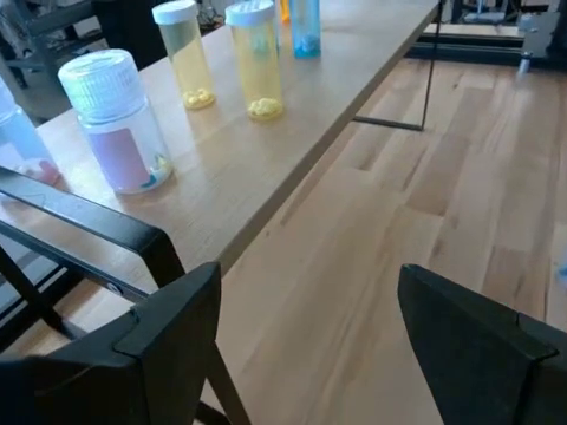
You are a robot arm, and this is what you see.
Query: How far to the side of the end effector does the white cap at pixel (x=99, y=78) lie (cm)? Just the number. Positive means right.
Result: -8.9
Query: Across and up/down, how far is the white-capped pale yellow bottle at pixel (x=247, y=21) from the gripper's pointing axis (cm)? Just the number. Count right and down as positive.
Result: -2.9, -8.3
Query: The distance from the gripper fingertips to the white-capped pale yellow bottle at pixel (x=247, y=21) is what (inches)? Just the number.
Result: 6.1
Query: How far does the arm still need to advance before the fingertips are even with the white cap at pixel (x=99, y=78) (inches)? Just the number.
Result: 3.0
